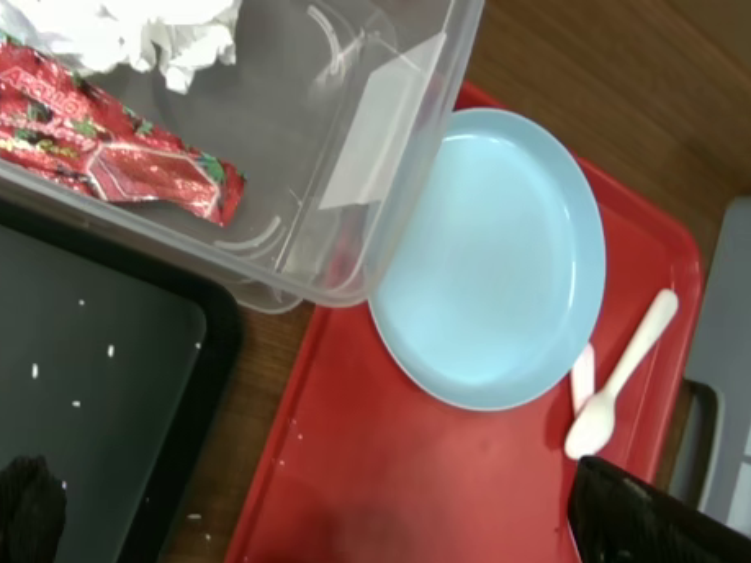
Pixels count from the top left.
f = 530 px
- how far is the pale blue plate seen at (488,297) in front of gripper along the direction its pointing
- 239 millimetres forward.
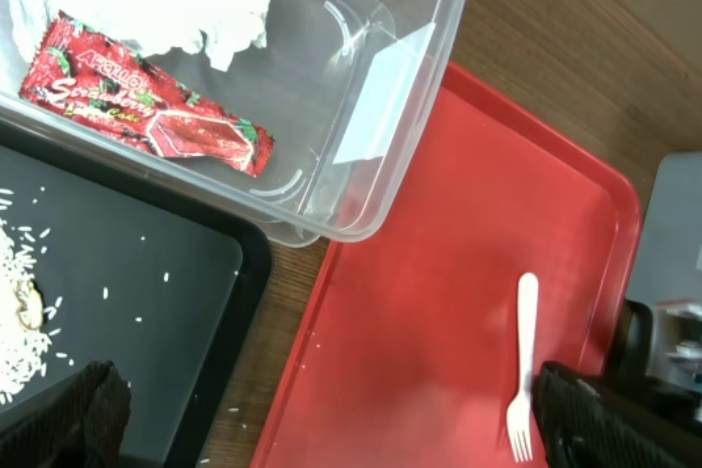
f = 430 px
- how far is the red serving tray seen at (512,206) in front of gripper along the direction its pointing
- 267 millimetres forward.
